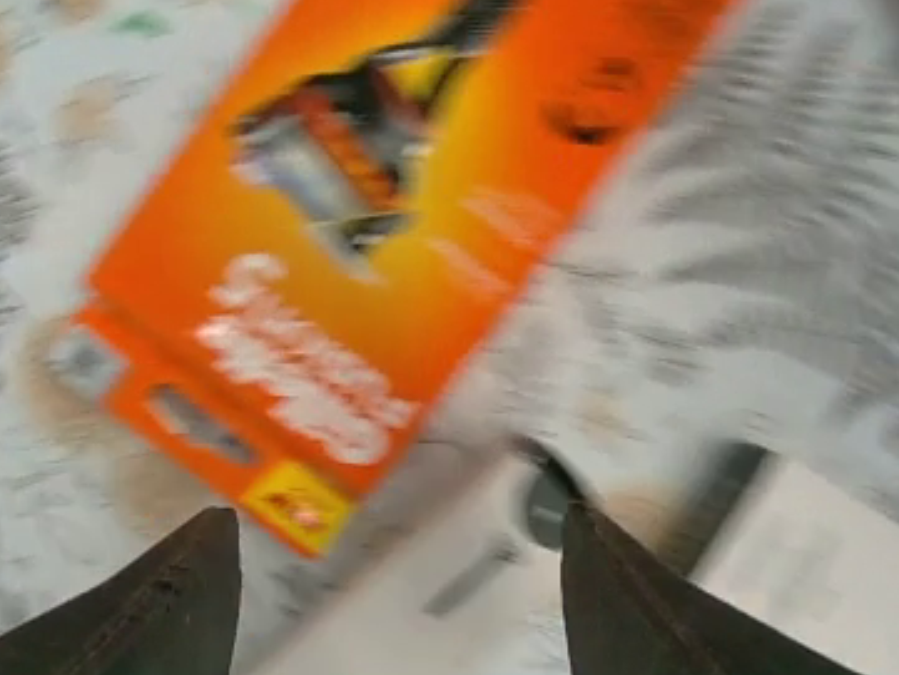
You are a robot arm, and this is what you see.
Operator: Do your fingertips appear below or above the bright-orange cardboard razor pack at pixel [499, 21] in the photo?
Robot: below
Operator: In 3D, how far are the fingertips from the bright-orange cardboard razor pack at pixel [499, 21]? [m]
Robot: around 0.172 m
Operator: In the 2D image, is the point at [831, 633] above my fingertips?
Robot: no
